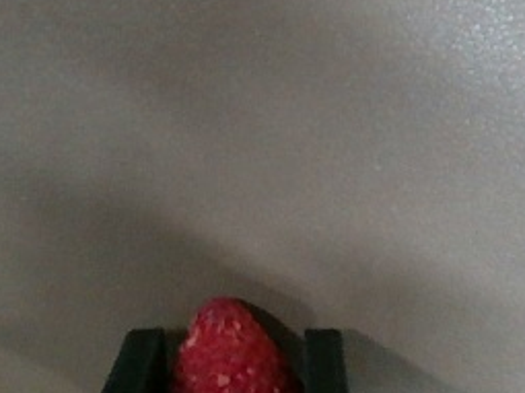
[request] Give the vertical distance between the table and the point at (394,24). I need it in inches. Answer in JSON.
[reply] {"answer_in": 0.0}
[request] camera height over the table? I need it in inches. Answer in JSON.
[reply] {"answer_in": 5.7}
